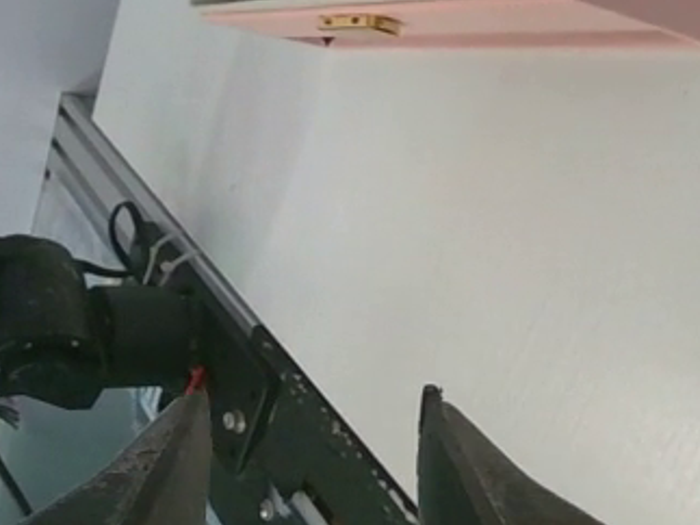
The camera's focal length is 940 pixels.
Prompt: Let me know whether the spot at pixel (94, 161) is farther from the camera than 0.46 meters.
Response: yes

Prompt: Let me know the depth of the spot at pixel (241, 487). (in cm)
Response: ~53.6 centimeters

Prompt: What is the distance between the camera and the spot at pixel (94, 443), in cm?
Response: ~70.4 centimeters

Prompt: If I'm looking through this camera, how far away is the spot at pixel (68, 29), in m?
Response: ~0.770 meters

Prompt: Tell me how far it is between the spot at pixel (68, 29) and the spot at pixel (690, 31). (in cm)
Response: ~59.1 centimeters

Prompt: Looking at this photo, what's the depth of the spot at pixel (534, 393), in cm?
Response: ~37.2 centimeters

